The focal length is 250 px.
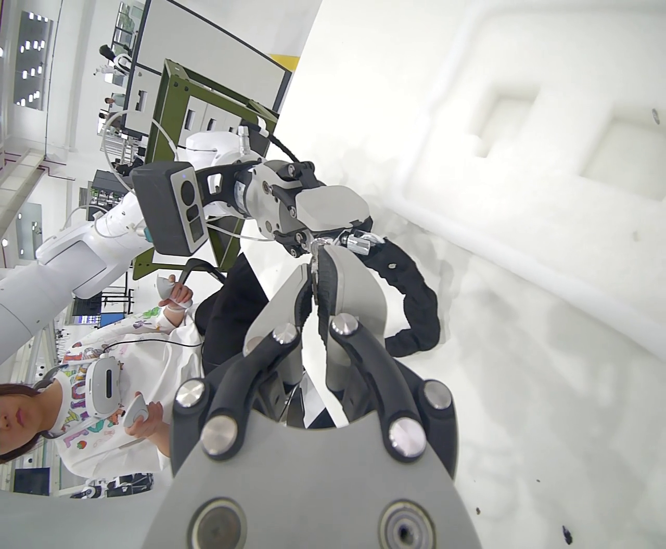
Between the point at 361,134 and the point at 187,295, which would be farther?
the point at 187,295

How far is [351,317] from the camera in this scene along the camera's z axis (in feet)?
0.29

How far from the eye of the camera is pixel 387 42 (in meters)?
0.30

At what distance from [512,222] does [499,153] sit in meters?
0.06

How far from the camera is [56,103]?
3.43 m

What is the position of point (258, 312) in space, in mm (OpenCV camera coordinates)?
(-162, 118, 632)

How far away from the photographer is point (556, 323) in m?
0.18

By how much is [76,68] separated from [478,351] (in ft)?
18.47

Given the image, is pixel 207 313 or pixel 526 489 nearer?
pixel 526 489

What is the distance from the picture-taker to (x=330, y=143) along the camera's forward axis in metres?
0.39

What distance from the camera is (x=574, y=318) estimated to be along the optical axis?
172mm

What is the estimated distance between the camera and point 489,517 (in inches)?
8.01

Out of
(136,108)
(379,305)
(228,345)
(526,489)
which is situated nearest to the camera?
(379,305)

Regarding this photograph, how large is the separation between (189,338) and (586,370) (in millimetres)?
891

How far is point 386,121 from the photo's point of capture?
12.04 inches

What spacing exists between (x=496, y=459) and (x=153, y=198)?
0.36m

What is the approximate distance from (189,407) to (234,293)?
1.891 feet

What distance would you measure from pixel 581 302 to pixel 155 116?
1281 mm

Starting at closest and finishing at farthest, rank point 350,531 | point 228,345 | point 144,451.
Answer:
point 350,531, point 228,345, point 144,451

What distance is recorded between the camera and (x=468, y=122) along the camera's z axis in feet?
0.67

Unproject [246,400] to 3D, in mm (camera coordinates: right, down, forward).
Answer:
(-20, 36, 66)

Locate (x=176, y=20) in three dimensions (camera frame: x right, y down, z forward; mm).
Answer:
(-761, -1295, 1195)

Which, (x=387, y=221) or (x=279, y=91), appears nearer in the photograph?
(x=387, y=221)
